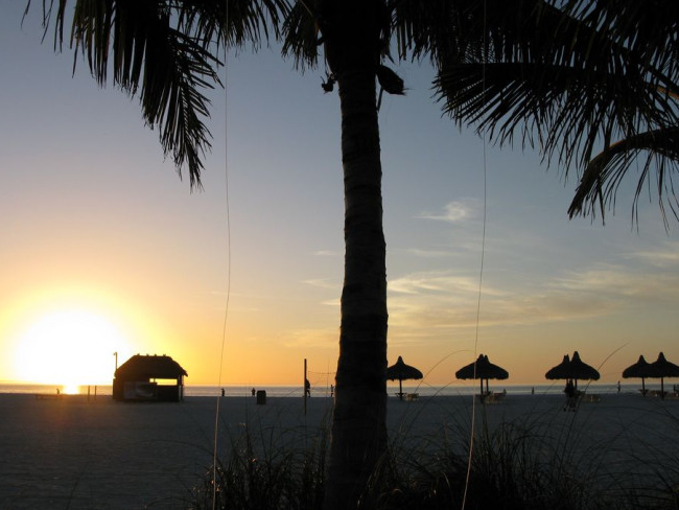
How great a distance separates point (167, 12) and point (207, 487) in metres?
3.30

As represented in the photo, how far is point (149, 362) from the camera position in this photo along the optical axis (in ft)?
123

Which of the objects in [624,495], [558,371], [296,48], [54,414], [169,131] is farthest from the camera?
[558,371]

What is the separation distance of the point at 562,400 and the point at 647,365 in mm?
5354

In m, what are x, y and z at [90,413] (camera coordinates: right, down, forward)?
(-9.02, 5.74, 25.36)

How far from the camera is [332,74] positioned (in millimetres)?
4650

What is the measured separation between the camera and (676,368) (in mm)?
35151

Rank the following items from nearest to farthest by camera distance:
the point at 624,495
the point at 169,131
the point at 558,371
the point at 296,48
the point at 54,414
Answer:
1. the point at 624,495
2. the point at 169,131
3. the point at 296,48
4. the point at 54,414
5. the point at 558,371

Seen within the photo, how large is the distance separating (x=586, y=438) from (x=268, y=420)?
35.4ft

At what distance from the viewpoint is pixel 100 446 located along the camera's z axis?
1284cm

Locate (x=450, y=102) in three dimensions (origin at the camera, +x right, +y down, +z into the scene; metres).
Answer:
(0.90, -1.23, 5.65)

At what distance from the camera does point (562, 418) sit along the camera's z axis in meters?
20.1

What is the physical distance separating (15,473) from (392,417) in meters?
11.7

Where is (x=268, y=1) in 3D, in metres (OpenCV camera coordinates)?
(-0.49, -1.76, 4.88)

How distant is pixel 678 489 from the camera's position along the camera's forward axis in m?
3.64

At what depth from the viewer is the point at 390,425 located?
15.7 meters

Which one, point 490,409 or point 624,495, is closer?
point 624,495

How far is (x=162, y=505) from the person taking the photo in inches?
260

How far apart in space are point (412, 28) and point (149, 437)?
12121 mm

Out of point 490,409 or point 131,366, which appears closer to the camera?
point 490,409

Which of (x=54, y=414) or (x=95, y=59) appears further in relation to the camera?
(x=54, y=414)

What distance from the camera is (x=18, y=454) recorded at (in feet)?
38.0

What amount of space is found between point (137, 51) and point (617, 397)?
41484 millimetres
